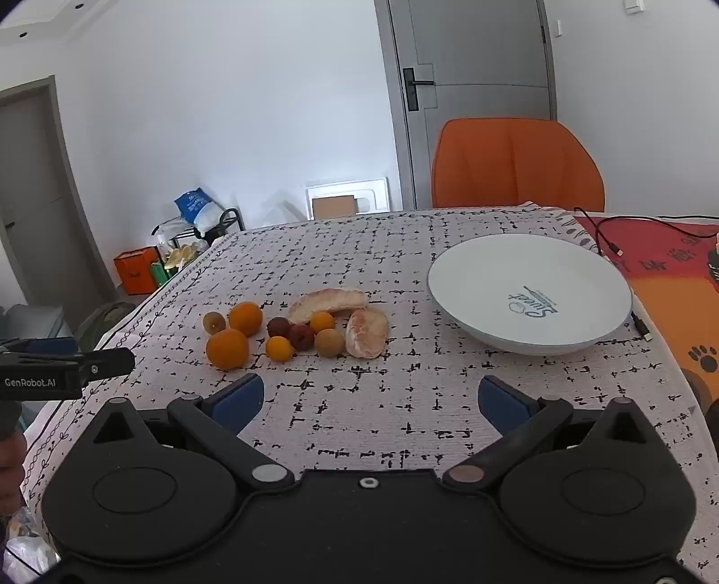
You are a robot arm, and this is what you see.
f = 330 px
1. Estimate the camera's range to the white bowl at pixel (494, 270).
Somewhere near 0.358 metres.
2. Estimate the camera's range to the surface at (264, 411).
Somewhere near 0.249 metres.
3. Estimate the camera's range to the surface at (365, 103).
Somewhere near 1.518 metres.
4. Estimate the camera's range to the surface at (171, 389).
Somewhere near 0.279 metres.
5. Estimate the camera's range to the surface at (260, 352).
Somewhere near 0.316 metres.
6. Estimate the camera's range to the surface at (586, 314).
Somewhere near 0.273 metres.
